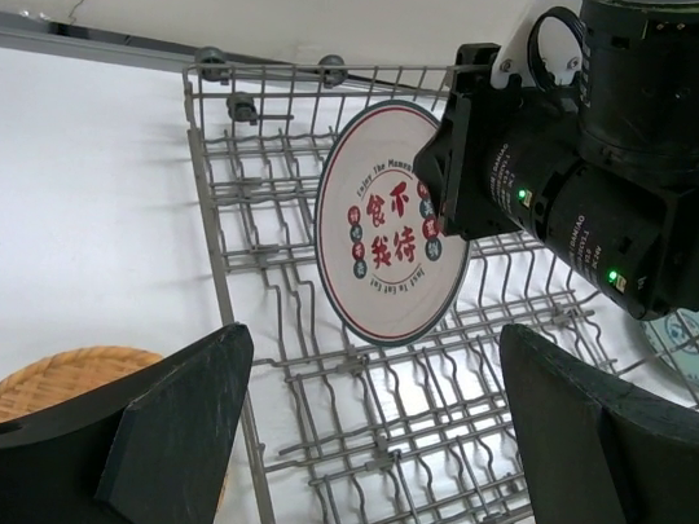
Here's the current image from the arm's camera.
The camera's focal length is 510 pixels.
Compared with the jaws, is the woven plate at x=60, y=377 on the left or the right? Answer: Relative to the end effector, the woven plate at x=60, y=377 falls on the left.
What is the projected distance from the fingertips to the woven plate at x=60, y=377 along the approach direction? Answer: Along the tool axis, the woven plate at x=60, y=377 sits beyond the tool tip by 8.9 cm.
